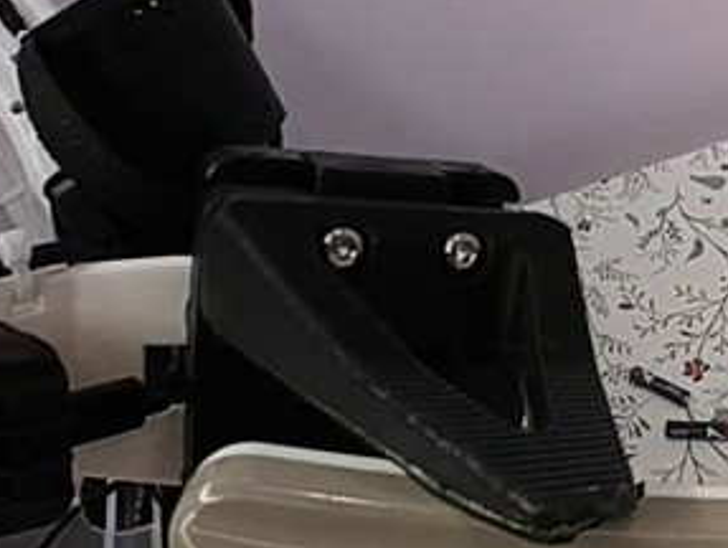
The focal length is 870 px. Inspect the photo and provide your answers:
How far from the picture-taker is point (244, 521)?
0.099 metres

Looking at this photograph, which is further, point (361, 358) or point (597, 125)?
point (597, 125)

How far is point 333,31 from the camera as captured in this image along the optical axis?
66.5 centimetres

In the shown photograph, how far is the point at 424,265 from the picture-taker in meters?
0.145

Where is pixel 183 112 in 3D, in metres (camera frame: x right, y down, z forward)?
(-0.046, -0.040, 0.215)

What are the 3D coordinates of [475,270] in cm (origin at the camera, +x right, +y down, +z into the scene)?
(1.9, -0.1, 14.6)

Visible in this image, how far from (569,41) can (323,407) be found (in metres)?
0.645

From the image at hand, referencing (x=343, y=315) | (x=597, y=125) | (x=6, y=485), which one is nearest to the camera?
(x=343, y=315)

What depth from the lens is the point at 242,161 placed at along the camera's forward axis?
162 millimetres

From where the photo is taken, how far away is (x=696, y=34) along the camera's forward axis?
711 millimetres

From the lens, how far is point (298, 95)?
27.22 inches

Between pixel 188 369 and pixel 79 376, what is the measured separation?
0.076 ft

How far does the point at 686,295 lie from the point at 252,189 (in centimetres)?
50.1

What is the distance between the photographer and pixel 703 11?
0.698 meters

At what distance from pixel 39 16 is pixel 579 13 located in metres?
0.490

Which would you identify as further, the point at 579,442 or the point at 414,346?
the point at 414,346

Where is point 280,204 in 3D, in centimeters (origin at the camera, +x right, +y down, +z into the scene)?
(-1.4, -1.1, 14.1)

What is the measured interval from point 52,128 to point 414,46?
0.506 metres

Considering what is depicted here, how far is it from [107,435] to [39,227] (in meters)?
0.310

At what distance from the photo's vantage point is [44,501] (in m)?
0.148

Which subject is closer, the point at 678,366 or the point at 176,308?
the point at 176,308

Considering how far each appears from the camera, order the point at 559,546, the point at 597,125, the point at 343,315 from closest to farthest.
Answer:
the point at 559,546
the point at 343,315
the point at 597,125

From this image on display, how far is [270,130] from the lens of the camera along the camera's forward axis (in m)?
0.230
